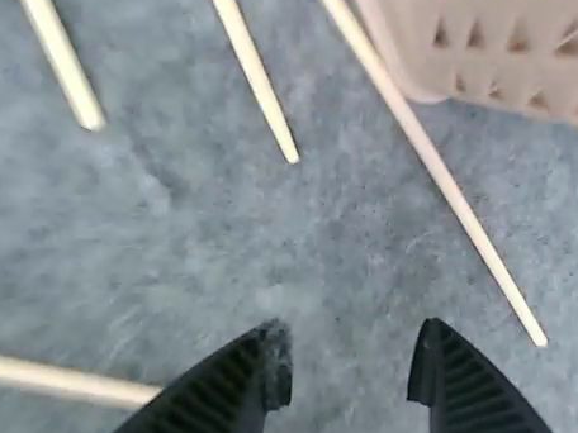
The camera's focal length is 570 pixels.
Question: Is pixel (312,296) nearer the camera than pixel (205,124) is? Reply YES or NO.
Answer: NO

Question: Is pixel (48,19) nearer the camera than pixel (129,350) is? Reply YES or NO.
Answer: YES

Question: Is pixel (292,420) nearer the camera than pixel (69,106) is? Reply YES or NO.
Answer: NO

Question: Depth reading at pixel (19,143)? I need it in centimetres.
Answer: 15.5 centimeters

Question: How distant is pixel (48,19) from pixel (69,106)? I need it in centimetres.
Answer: 2.2 centimeters

